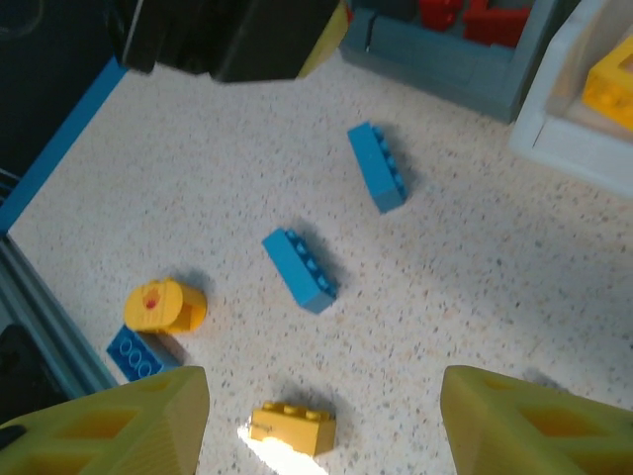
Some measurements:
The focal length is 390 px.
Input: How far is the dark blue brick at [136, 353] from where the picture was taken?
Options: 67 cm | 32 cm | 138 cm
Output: 32 cm
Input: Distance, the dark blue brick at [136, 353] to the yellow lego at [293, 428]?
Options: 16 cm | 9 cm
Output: 16 cm
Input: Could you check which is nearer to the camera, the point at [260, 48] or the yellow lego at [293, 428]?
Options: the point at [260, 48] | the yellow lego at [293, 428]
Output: the point at [260, 48]
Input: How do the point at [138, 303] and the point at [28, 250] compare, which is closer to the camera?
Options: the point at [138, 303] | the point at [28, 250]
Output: the point at [138, 303]
